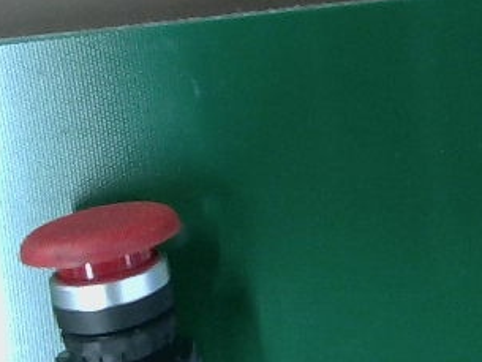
the red-capped button depth from viewpoint (cm) = 17
longest extent of the red-capped button (cm) = 4
